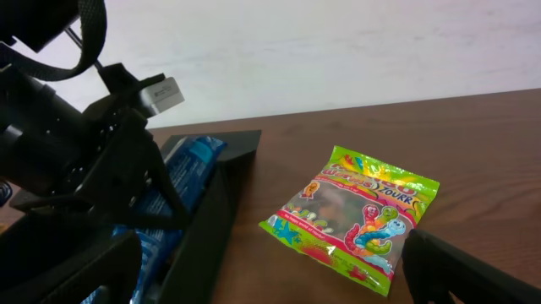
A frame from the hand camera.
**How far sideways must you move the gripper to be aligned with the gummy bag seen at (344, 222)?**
For the gummy bag seen at (344, 222): 79 mm to the right.

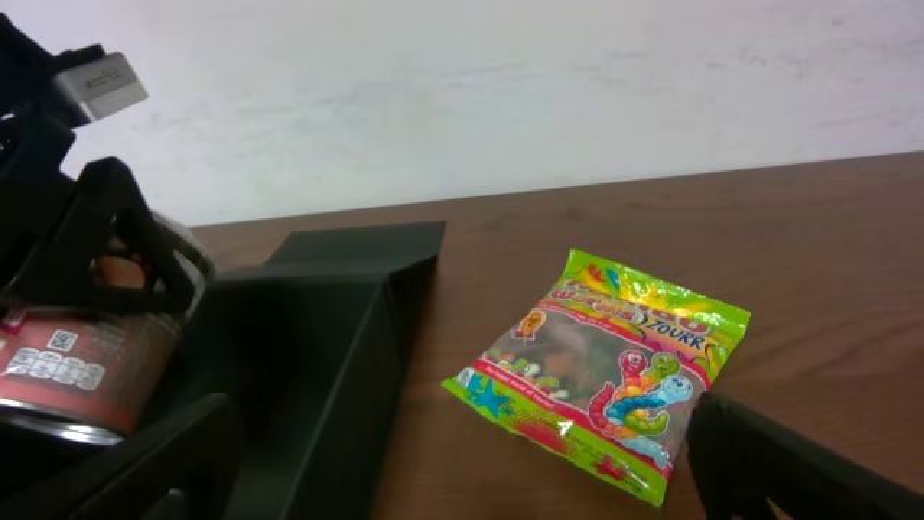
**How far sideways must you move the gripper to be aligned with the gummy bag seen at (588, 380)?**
For the gummy bag seen at (588, 380): 79 mm to the right.

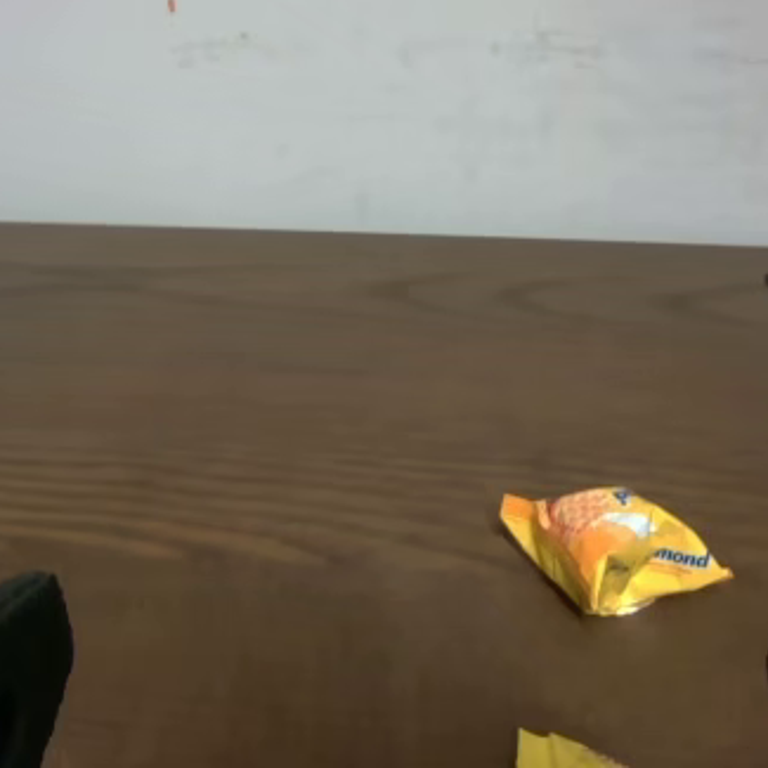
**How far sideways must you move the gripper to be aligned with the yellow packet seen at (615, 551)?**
For the yellow packet seen at (615, 551): 75 mm to the right.

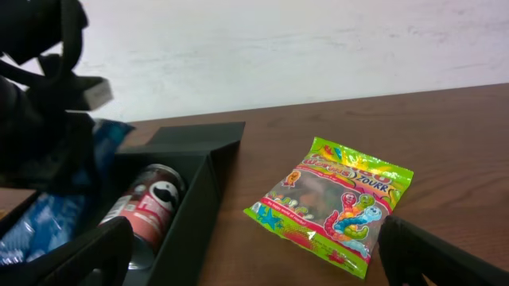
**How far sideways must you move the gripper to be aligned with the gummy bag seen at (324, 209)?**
For the gummy bag seen at (324, 209): 79 mm to the right.

